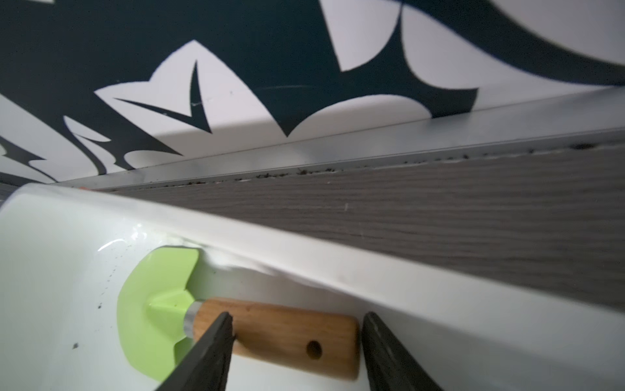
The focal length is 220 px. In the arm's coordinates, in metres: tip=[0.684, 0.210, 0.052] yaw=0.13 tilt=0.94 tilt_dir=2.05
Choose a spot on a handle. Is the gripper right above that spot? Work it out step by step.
Handle: pixel (280, 335)
Spot straight below the gripper: (302, 322)
Offset right in the picture ≈ -0.001 m
Offset up in the picture ≈ -0.003 m
Picture right, in the arm's axes = (cos(yaw), sin(yaw)) = (cos(0.13), sin(0.13)) = (0.992, 0.130)
Picture up, in the arm's axes = (-sin(yaw), cos(yaw)) = (-0.130, 0.992)
Move = offset right * picture right + offset up * picture up = -0.001 * (0.992, 0.130) + (-0.003) * (-0.130, 0.992) = (-0.001, -0.003) m
Goal = tip + move = (0.684, 0.210) + (-0.001, -0.003) = (0.683, 0.207) m
Length of the move = sqrt((-0.001)^2 + (-0.003)^2) = 0.003 m
Lined up (within 0.02 m)? 0.003 < 0.02, so yes
